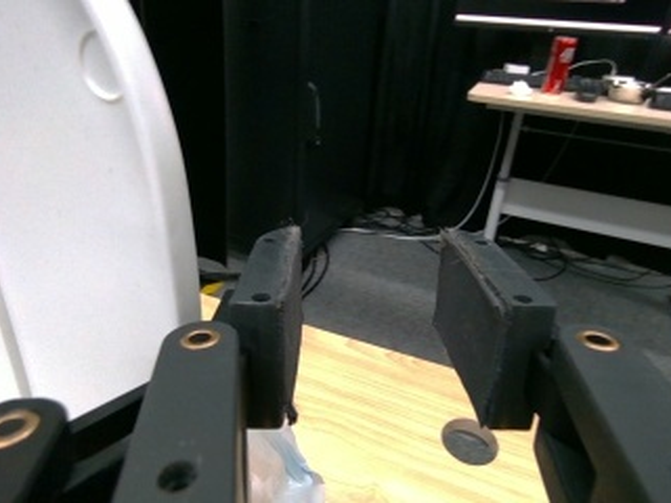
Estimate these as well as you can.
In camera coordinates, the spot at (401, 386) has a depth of 0.46 m.
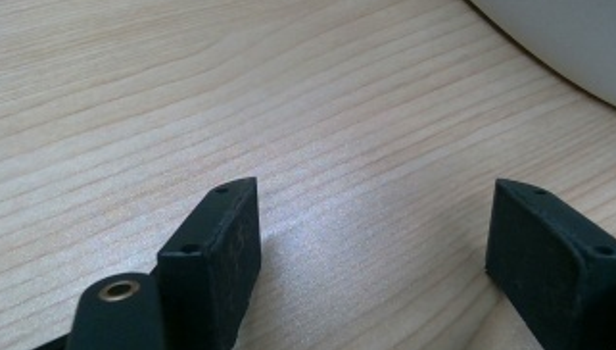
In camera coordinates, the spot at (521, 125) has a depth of 0.12 m.
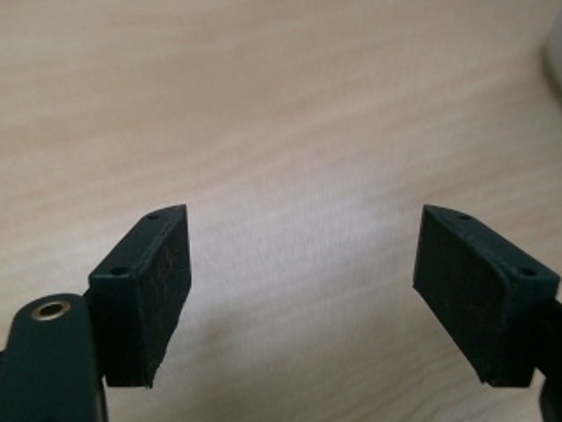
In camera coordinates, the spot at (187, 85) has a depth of 0.17 m.
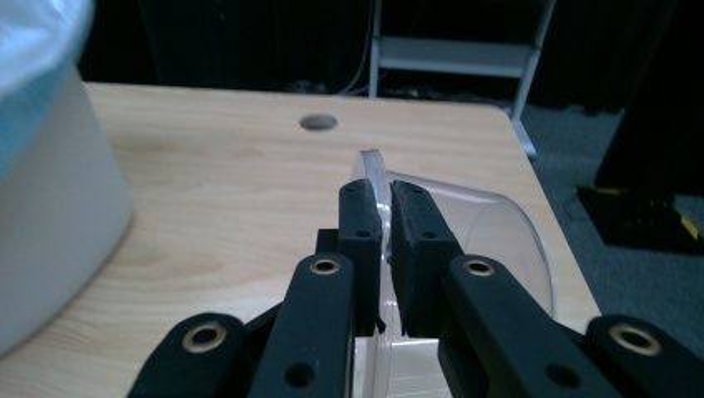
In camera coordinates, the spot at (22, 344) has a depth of 0.23 m.
